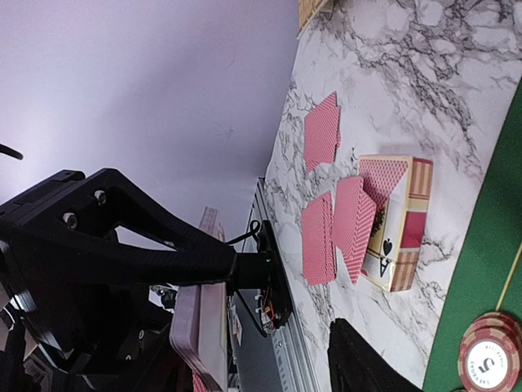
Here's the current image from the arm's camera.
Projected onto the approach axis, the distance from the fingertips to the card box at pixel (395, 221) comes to 8 cm.
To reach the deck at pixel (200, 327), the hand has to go left.
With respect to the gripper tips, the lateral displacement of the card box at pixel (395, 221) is 9 cm right.
